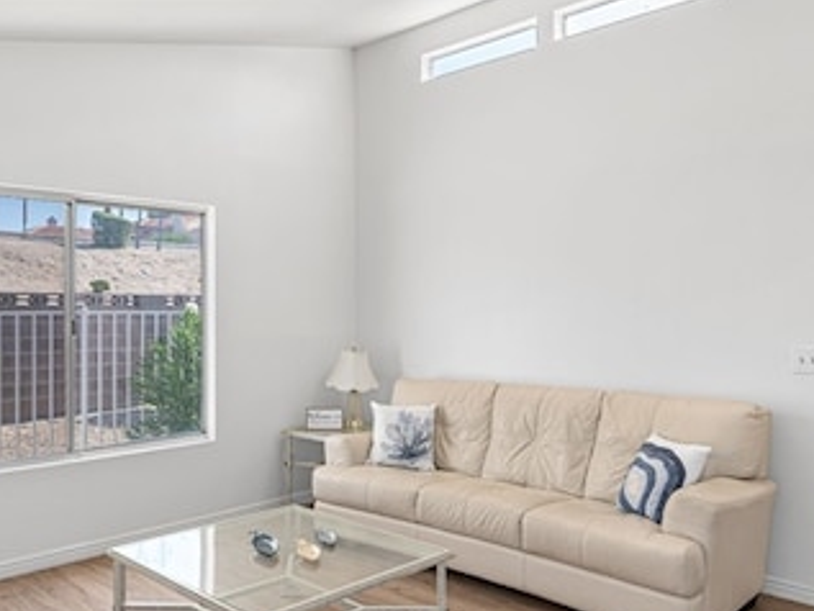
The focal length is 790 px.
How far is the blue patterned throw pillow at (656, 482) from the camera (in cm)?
333.0
